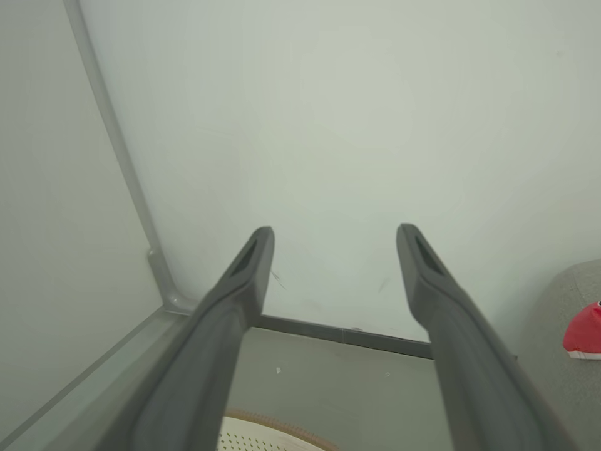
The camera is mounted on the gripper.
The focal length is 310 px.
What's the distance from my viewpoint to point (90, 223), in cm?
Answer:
Approx. 69.6 cm.
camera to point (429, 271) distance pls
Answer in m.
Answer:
Approx. 0.085 m.
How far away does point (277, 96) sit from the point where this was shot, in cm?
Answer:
Approx. 55.8 cm.
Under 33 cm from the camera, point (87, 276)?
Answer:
No.
